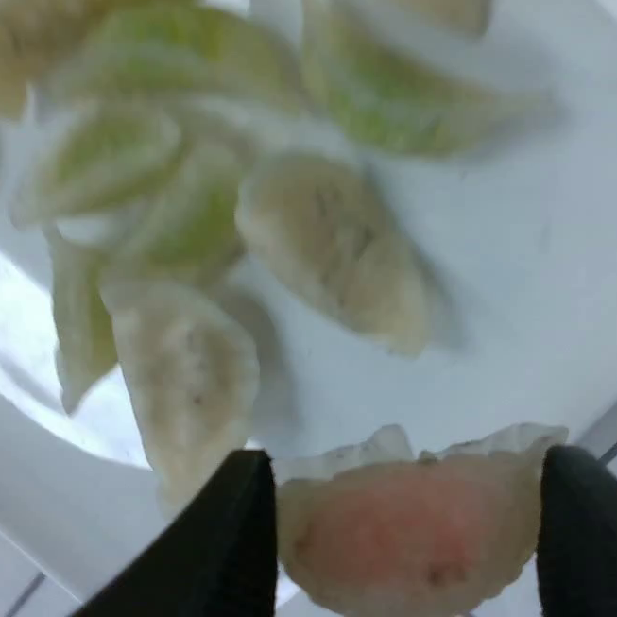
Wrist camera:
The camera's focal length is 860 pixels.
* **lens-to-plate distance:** 8.2 inches
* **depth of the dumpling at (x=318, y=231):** 8.2 inches
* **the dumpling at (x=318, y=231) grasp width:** 1.2 inches
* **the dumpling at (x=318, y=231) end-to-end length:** 2.4 inches
